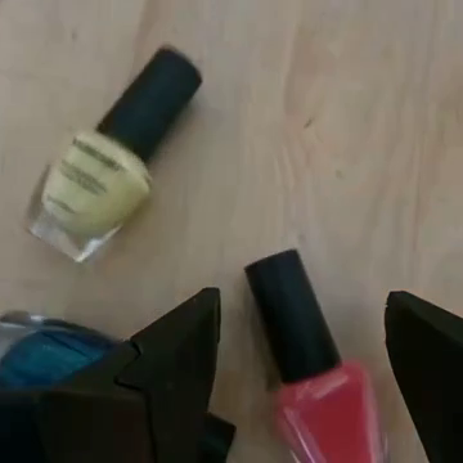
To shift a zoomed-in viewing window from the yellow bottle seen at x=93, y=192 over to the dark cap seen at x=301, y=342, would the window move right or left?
right
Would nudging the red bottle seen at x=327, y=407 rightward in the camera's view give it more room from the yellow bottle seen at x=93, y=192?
yes
